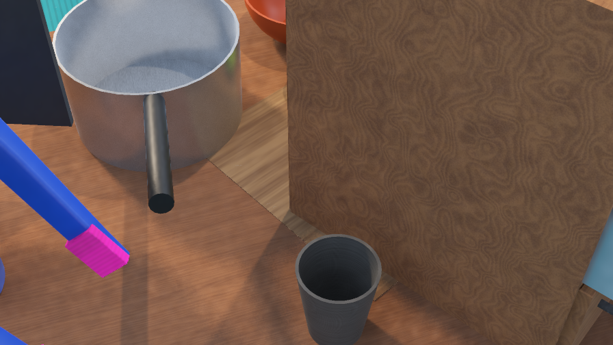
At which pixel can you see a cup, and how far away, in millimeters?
(337, 280), 776 millimeters

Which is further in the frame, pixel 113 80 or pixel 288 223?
pixel 113 80

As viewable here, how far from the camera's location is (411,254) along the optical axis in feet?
2.540

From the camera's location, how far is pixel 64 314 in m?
0.789

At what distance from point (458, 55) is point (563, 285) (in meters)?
0.209

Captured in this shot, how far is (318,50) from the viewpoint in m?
0.692

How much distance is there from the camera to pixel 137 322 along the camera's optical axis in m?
0.783

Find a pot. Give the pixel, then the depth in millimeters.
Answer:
(147,64), 1036 millimeters

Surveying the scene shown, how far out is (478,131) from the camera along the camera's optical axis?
62.3 cm

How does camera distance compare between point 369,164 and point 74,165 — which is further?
point 74,165

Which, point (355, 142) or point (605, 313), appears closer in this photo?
point (355, 142)

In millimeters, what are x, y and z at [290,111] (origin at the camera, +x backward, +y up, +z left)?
(-771, 56, 15)

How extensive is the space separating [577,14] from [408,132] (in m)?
0.198

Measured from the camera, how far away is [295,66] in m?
0.725

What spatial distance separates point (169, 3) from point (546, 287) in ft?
1.823

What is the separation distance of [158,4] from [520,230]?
0.536 metres

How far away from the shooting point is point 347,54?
26.39 inches

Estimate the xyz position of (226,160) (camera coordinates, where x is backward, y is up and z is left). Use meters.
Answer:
(-0.927, 0.013, 0.089)

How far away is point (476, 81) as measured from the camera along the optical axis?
595mm
